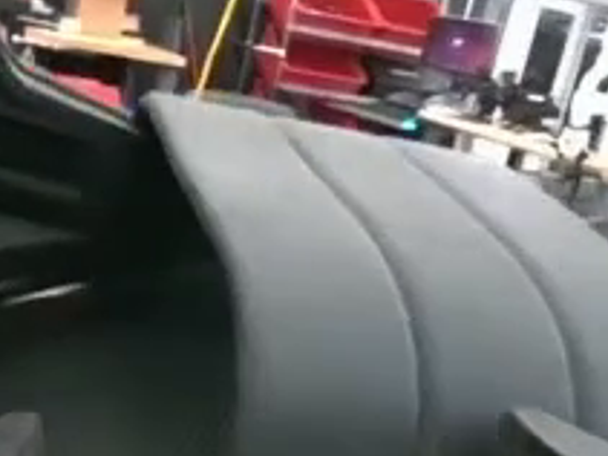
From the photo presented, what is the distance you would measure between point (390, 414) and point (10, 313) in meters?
0.078

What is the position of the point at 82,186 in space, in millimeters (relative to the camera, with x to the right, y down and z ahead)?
(-39, -7, 161)

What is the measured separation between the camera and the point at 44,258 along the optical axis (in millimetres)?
159

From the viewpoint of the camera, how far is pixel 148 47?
15.305 ft

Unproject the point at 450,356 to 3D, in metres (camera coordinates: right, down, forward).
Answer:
(0.018, 0.016, 0.119)

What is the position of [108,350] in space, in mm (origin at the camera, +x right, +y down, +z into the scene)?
(-34, 21, 157)

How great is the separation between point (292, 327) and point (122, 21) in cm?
483.0

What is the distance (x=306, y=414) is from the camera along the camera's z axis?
0.108 meters

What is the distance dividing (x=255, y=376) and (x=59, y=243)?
0.067m

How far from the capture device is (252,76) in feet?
16.328

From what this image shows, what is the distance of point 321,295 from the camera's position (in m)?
0.118

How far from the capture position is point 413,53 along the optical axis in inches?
200.85

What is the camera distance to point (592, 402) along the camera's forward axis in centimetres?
12.5

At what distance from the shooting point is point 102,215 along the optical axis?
0.164 m

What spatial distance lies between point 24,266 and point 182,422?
0.042m

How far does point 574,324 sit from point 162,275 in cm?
7.5

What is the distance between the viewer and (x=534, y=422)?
103mm
